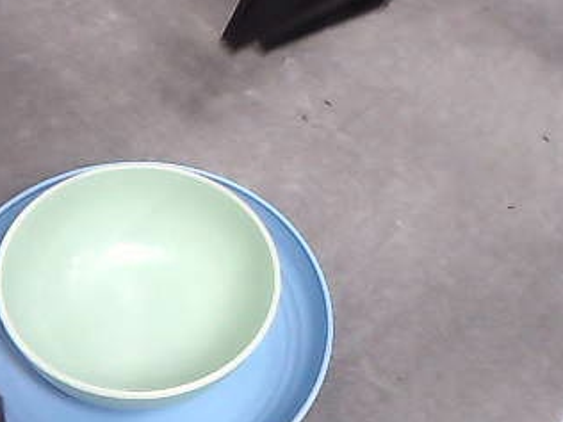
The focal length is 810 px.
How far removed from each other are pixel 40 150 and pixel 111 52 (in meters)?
0.101

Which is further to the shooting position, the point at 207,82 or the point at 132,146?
the point at 207,82

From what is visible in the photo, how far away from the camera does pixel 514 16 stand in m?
0.683

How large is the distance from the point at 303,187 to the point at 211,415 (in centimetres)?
17.3

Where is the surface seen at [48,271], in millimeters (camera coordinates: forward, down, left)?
(438, 33, 124)

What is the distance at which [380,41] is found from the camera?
2.071 ft

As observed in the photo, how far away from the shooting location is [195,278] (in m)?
0.458

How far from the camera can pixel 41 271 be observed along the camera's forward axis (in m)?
0.435

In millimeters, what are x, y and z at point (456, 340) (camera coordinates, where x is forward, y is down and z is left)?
(474, 77, -104)

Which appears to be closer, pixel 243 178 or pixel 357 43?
pixel 243 178

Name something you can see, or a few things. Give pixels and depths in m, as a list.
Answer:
- plate (259, 401): 0.418 m

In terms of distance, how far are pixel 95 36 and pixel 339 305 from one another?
0.265m

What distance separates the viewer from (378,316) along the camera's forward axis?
0.476 meters

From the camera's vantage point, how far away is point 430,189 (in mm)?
545

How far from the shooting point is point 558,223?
54.5cm

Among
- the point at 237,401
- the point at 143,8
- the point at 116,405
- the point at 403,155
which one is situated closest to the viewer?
the point at 116,405

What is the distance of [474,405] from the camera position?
451 millimetres

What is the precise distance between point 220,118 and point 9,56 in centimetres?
14.7
